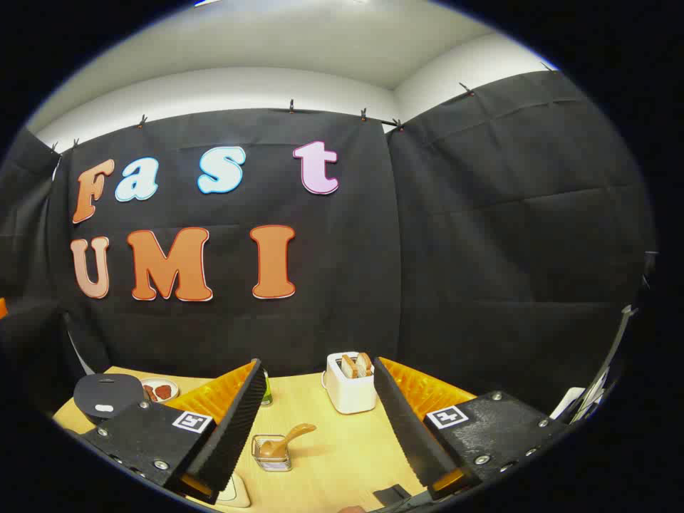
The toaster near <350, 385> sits 50.6 cm from the camera.
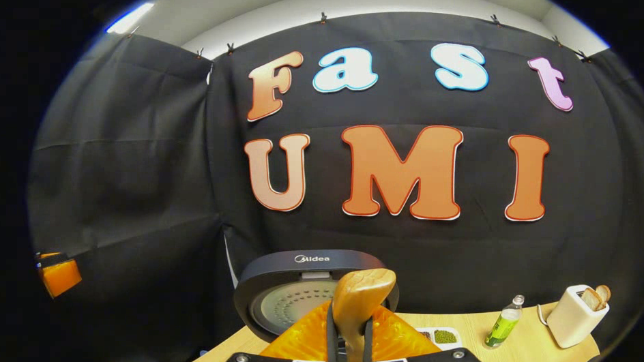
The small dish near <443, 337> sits 38.1 cm from the camera.
